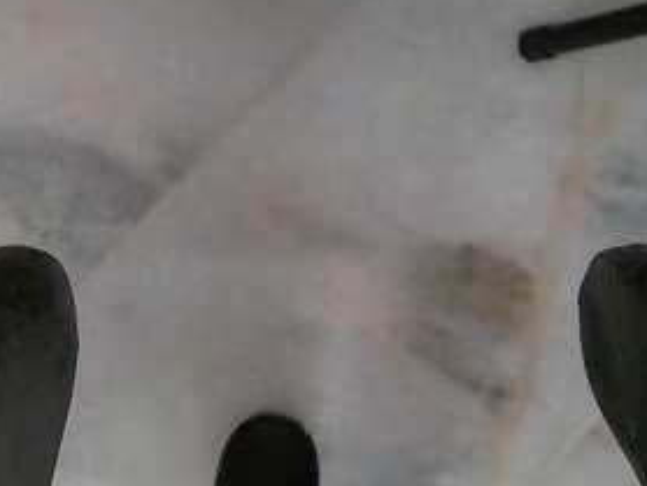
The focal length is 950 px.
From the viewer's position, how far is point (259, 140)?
0.673 metres

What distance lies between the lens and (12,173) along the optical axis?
66.5 cm

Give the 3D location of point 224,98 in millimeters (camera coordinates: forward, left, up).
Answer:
(674, 72, 104)

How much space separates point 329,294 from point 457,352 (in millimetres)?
97

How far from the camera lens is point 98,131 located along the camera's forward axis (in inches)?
26.36

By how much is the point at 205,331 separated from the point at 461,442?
19.2cm

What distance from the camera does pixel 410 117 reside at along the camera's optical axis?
680 mm

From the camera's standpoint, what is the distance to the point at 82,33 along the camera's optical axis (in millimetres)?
674

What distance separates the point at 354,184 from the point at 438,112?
0.259ft

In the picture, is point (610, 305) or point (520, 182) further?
point (520, 182)

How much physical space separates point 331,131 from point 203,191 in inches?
3.99

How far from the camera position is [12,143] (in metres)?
0.666

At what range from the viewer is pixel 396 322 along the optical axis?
0.667 metres

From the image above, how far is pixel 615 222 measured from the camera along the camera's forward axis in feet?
2.235

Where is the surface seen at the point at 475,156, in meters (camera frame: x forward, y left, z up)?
(0.680, -0.106, 0.061)

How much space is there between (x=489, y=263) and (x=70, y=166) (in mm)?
307

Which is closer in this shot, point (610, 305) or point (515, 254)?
point (610, 305)

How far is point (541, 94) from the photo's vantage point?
2.249 feet

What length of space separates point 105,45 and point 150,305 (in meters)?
0.194

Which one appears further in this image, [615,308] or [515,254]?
[515,254]

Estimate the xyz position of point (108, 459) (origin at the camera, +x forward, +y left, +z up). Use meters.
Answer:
(0.653, 0.152, -0.153)
